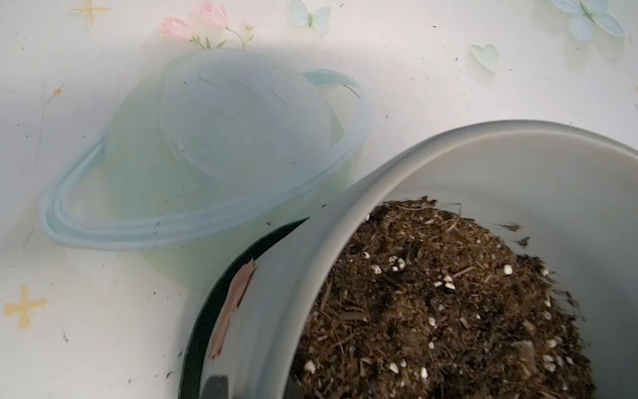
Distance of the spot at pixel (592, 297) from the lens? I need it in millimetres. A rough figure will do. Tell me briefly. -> Roughly 183 mm.
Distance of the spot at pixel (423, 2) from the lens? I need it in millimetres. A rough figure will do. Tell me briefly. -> Roughly 405 mm.
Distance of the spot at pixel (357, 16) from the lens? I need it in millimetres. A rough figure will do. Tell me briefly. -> Roughly 362 mm.
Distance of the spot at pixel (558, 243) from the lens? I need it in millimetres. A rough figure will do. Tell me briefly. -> Roughly 180 mm.
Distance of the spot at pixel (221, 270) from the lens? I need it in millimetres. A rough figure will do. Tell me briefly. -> Roughly 247 mm.
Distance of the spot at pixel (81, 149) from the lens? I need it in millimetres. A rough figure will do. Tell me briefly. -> Roughly 226 mm.
